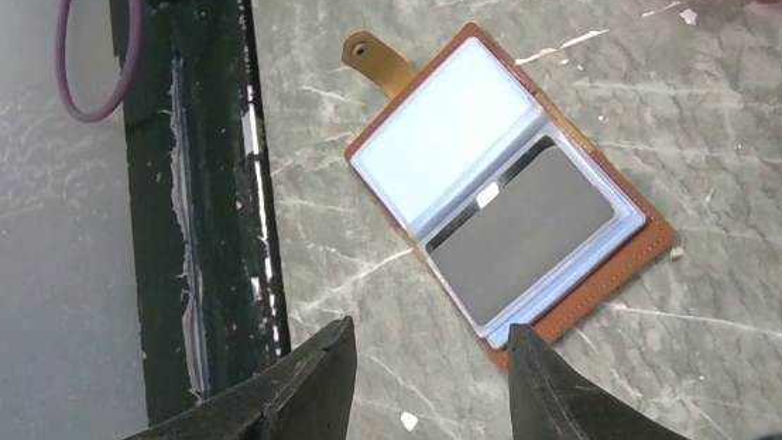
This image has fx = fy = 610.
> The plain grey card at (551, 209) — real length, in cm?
8.5 centimeters
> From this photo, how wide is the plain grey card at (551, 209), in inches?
1.8 inches
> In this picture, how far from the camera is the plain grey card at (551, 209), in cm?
29.3 centimeters
